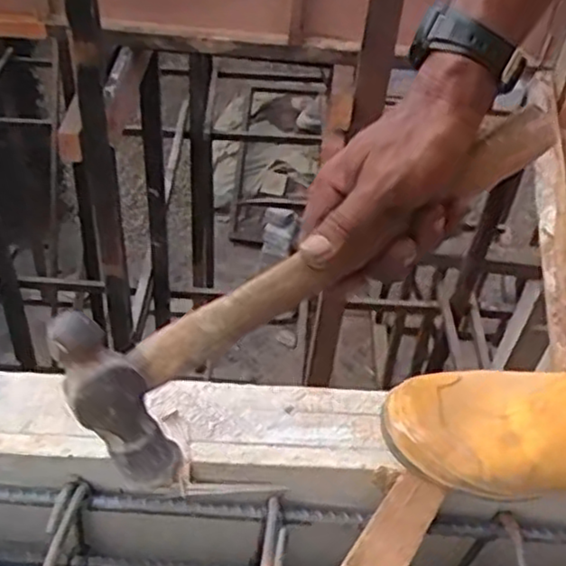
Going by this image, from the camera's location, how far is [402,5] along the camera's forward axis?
54.73 inches

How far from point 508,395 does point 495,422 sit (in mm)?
27

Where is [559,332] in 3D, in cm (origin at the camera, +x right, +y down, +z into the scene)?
(43.2, 7.8, 109.8)

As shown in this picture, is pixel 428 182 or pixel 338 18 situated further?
pixel 338 18

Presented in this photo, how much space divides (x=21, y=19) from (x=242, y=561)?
5.125 feet

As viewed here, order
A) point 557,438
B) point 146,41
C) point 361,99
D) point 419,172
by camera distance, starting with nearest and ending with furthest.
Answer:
point 419,172 → point 557,438 → point 361,99 → point 146,41

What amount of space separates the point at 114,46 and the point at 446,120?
135.2 centimetres

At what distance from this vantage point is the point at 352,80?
5.386ft

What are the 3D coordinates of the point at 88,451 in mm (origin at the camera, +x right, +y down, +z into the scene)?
(-139, 121, 488)

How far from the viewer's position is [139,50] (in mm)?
1699

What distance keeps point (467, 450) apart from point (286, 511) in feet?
0.47

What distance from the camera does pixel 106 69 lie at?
1527 millimetres

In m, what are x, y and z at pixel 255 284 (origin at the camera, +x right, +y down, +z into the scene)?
(-0.015, 0.001, 0.393)

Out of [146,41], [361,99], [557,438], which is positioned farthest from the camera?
[146,41]

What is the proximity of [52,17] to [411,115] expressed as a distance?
1.52m

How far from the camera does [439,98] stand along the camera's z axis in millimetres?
390

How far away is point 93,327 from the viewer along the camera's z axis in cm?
35.7

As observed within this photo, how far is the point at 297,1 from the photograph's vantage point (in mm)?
1548

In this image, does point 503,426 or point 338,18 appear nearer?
point 503,426

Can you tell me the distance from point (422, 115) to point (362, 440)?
0.24 metres

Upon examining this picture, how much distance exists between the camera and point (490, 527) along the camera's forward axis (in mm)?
511

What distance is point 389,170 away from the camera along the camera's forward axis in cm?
37.6

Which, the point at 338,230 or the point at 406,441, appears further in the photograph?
the point at 406,441
